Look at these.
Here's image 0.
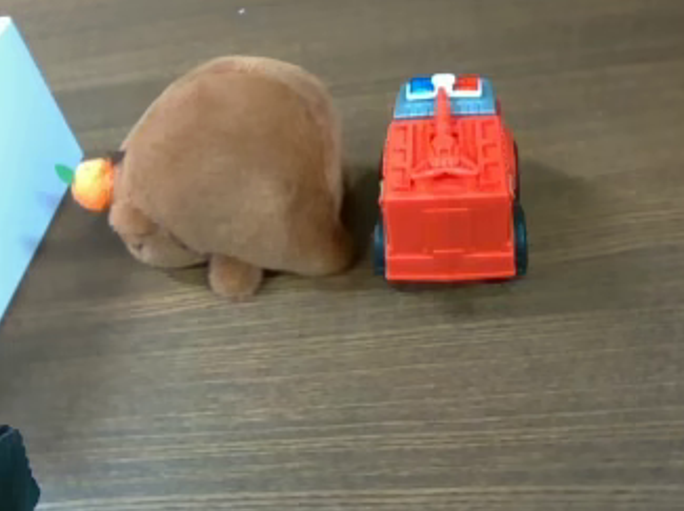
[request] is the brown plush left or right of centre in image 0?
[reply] left
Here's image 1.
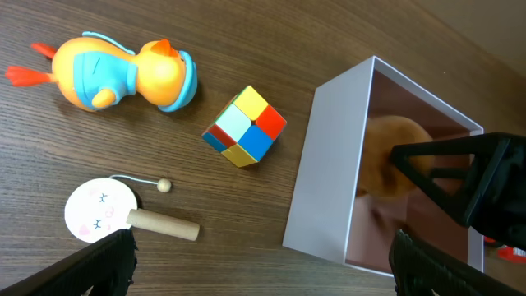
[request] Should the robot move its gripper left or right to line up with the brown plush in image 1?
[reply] right
